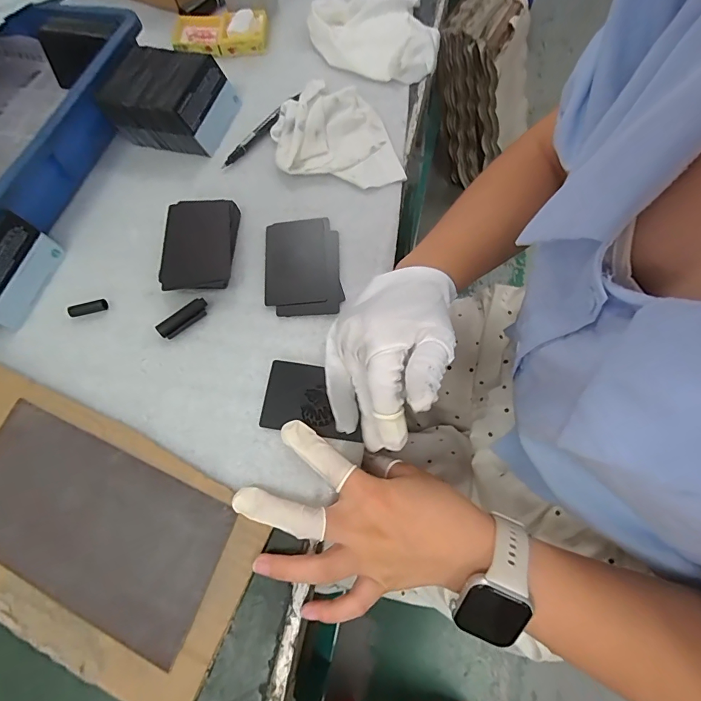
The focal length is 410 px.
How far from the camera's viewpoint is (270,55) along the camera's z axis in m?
0.47

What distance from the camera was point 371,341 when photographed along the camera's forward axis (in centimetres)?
26.3

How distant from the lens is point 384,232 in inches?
14.67

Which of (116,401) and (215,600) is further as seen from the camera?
(116,401)

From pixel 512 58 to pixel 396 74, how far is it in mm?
882

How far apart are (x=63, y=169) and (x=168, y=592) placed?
14.90 inches

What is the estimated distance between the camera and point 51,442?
0.994ft

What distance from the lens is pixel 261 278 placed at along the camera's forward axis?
0.36 meters

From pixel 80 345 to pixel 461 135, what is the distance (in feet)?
4.01

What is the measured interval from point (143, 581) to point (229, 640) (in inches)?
2.65

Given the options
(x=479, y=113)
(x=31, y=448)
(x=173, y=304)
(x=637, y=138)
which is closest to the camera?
(x=637, y=138)

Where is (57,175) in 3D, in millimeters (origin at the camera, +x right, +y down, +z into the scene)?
(-272, -163, 379)

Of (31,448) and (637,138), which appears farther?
(31,448)

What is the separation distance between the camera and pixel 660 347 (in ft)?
0.59

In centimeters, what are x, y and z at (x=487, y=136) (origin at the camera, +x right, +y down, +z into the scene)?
(39.4, -61.5, 116.9)

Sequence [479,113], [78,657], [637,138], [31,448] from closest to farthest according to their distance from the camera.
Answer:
[637,138] → [78,657] → [31,448] → [479,113]

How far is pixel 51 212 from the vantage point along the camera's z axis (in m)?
0.39

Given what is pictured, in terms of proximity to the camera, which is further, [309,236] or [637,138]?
[309,236]

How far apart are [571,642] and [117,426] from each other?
0.34 meters

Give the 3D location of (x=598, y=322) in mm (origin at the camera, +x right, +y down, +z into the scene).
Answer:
(135, -15, 221)

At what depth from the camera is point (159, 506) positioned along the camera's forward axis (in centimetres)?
28.3

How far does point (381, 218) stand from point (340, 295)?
0.299ft

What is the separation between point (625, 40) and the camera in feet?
0.77
